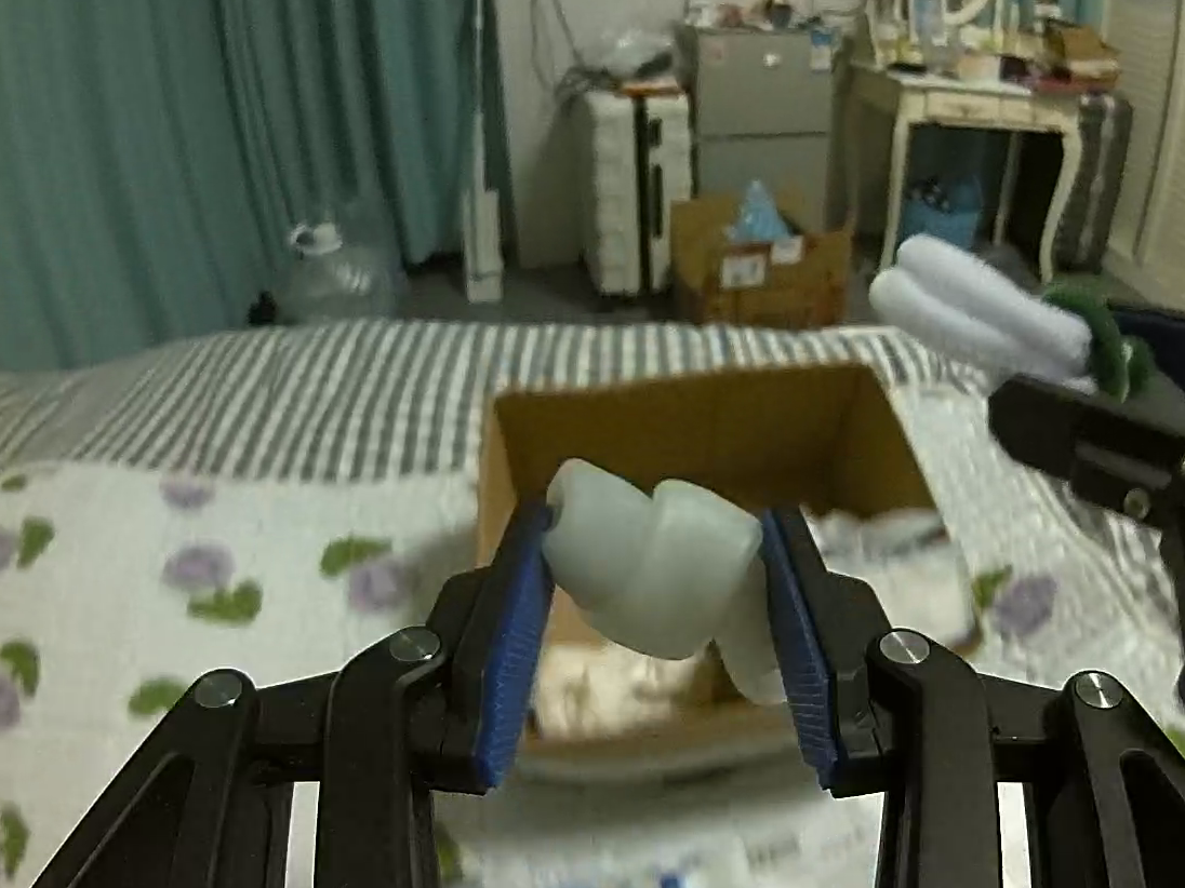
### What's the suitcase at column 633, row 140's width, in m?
0.29 m.

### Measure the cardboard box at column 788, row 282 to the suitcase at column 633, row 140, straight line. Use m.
0.53 m.

